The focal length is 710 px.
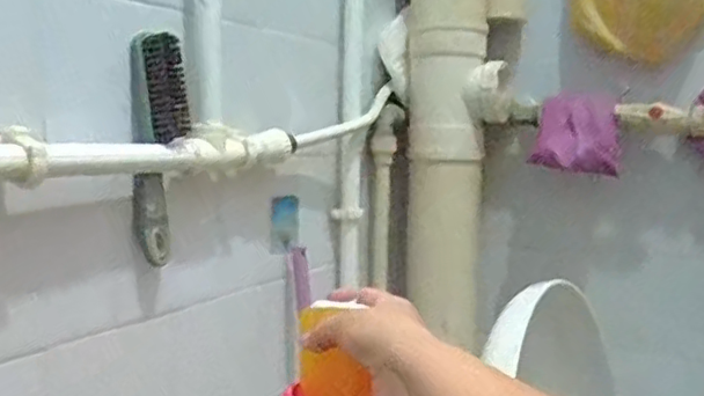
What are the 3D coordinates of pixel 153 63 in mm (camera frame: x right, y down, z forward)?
(-182, -124, 648)

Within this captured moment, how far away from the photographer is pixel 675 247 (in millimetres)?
1095

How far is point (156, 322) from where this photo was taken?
0.705 m

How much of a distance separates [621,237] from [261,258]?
0.587 meters

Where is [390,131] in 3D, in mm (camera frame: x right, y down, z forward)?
(59, -102, 1083)

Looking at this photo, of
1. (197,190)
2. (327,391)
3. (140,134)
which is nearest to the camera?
(327,391)

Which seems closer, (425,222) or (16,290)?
(16,290)

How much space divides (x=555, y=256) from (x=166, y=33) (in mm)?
740

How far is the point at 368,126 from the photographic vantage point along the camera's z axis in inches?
41.23

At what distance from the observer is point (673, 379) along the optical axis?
3.740 feet

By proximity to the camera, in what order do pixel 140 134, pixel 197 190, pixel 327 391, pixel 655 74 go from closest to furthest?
pixel 327 391
pixel 140 134
pixel 197 190
pixel 655 74

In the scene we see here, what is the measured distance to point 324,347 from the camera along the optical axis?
0.486 metres

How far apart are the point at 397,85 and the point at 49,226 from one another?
64.5 cm

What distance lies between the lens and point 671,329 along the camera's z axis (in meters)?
1.118

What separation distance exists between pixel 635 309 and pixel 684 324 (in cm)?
7.5

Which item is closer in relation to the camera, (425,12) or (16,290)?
(16,290)

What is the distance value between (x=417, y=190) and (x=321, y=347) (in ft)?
2.131

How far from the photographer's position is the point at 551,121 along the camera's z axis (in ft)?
3.517

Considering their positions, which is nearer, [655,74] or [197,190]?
[197,190]

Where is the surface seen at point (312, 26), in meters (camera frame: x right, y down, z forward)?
(-0.057, -0.246, 1.013)

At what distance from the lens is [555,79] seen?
1.179m

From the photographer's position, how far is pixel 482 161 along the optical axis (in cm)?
110.4

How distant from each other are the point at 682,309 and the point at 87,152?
36.79 inches
